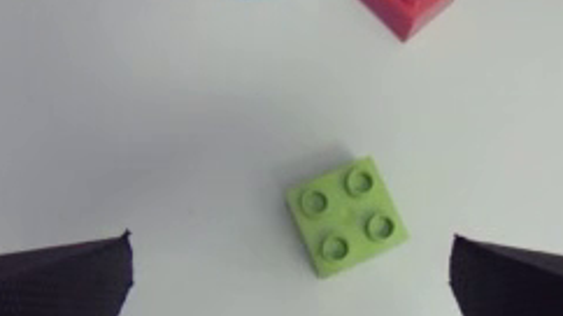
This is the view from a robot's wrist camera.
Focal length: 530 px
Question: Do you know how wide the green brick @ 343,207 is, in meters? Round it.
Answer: 0.03 meters

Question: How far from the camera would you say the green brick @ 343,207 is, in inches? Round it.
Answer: 7 inches

